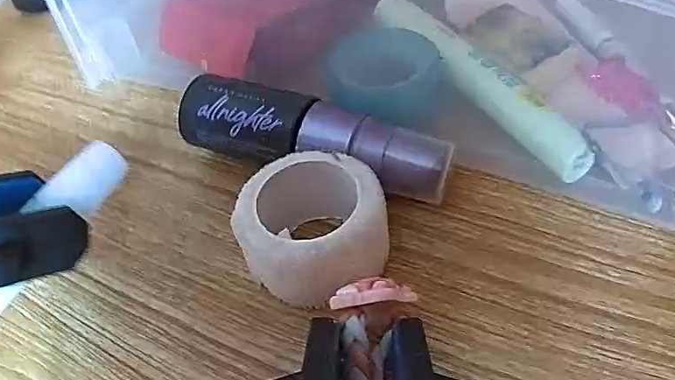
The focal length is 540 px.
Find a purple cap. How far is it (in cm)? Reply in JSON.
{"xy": [410, 162], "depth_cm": 15.2}
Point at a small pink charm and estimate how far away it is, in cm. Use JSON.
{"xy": [366, 292], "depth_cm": 12.1}
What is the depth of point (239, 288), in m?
0.150
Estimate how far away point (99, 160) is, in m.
0.153
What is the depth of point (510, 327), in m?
0.133
